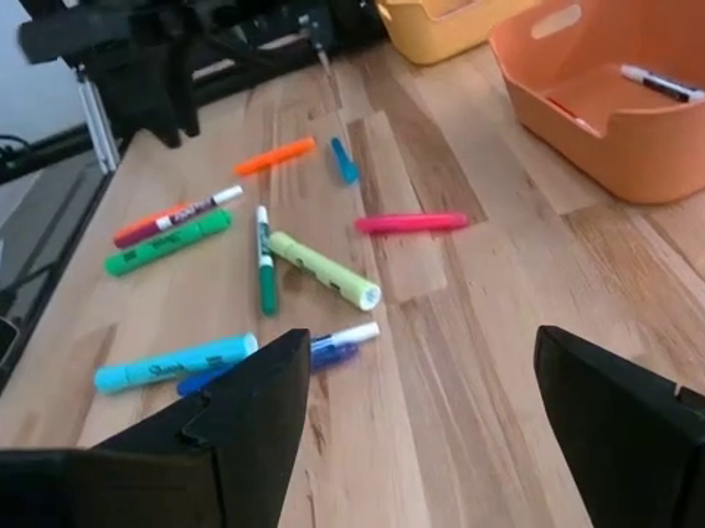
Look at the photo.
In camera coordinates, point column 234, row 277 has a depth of 39.9 centimetres.
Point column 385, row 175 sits 42.9 centimetres from the camera.
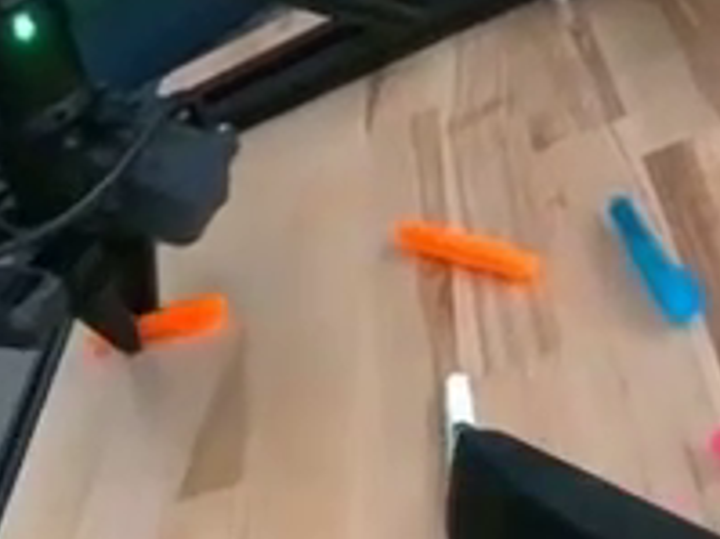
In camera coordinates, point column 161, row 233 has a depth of 55.7 centimetres.
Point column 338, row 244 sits 61.3 centimetres from the camera.
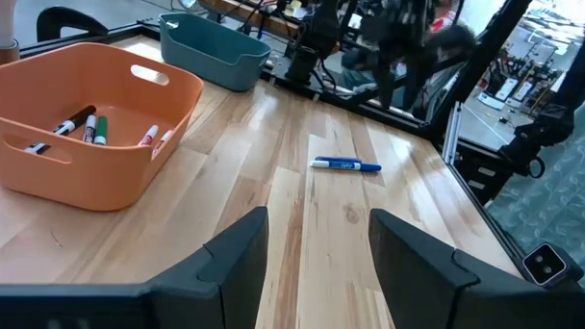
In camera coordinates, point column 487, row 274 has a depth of 6.2 centimetres.
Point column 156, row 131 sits 38.6 centimetres from the camera.
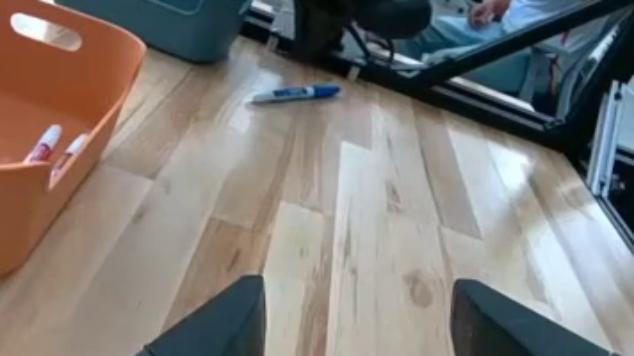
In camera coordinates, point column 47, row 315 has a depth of 27.5 centimetres.
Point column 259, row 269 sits 36.0 centimetres from the camera.
